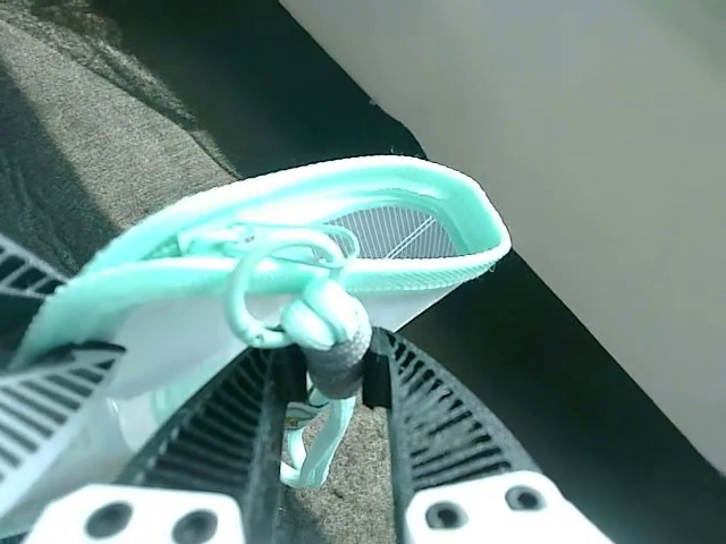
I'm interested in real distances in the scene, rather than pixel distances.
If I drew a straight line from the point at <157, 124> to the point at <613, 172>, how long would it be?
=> 0.359 m
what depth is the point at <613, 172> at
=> 0.369 m
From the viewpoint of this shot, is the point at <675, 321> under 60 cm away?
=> yes
